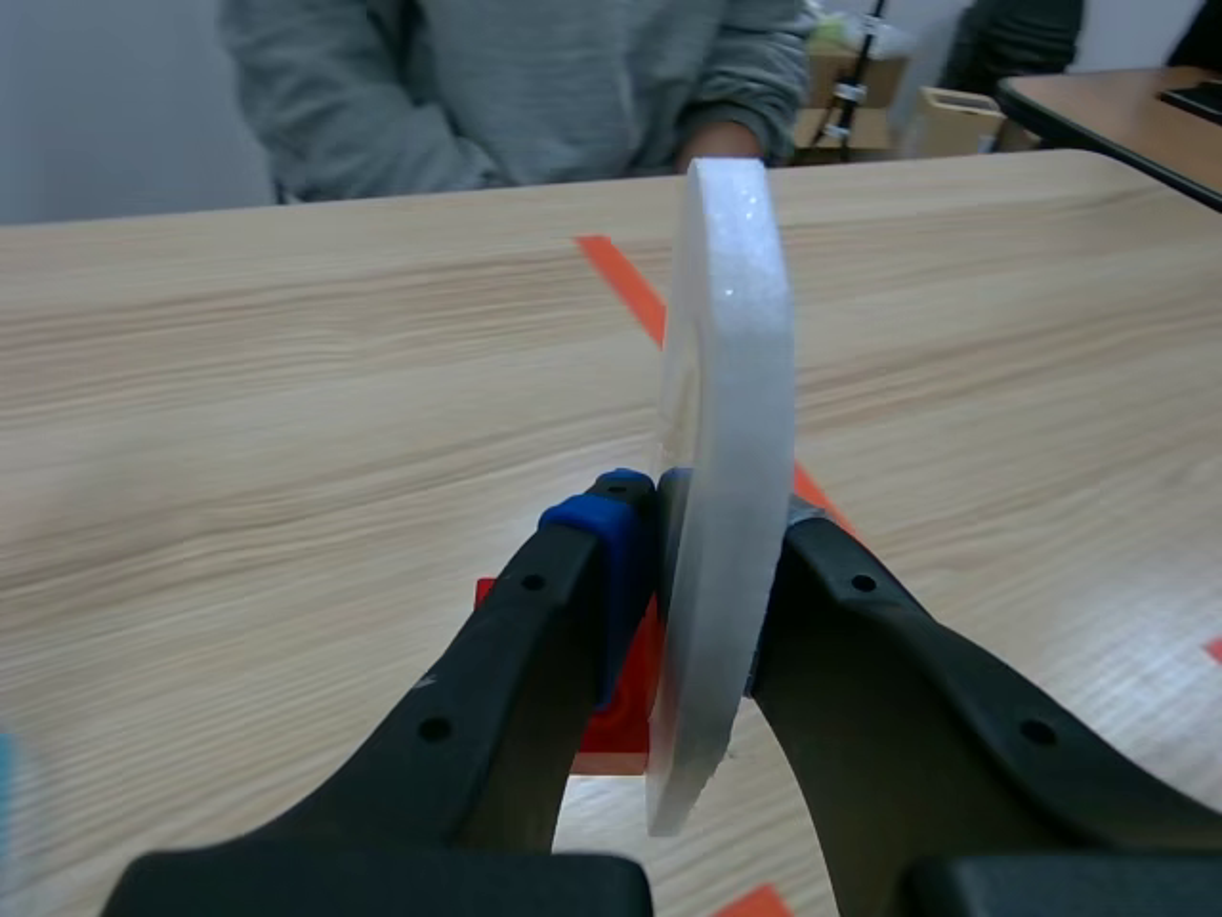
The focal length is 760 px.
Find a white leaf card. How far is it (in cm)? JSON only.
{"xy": [737, 384], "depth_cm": 9.3}
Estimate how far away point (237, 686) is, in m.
0.212
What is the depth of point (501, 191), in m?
0.438
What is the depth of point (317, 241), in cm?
37.4
